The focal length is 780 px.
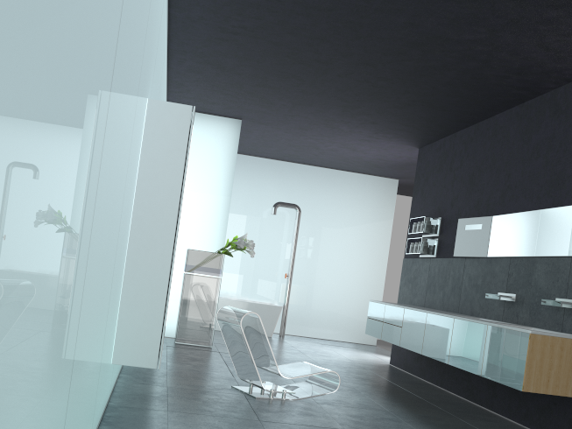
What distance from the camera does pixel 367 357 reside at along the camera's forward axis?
14055 millimetres

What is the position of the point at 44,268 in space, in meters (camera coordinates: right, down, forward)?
(-0.66, 0.15, 2.10)

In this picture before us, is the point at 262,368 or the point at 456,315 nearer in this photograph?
the point at 262,368

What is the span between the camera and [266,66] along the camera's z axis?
9.70 meters

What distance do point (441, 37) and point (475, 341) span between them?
10.3 ft

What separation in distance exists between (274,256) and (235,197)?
1538mm

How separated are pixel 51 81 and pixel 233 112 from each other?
11.0 meters

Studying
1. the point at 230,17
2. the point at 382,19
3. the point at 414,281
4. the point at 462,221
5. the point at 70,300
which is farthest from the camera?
the point at 414,281

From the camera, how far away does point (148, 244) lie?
6.44m

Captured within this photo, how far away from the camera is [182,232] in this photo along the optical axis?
42.4 ft

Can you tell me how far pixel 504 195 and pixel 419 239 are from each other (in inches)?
104

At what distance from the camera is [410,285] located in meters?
12.8

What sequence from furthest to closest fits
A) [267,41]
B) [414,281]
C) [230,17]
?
[414,281], [267,41], [230,17]

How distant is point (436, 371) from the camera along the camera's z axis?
1108 cm

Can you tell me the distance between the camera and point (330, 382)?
834cm

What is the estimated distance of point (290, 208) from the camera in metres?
17.1

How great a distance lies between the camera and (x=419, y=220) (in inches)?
494

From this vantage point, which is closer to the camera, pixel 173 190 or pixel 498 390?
pixel 173 190

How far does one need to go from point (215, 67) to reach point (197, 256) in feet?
10.8

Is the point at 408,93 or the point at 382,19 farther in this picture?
the point at 408,93

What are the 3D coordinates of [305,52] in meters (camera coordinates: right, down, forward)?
(0.22, -1.81, 8.85)

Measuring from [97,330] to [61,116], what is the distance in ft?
8.15

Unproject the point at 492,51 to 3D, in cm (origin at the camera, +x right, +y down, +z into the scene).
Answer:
(207, -163, 792)
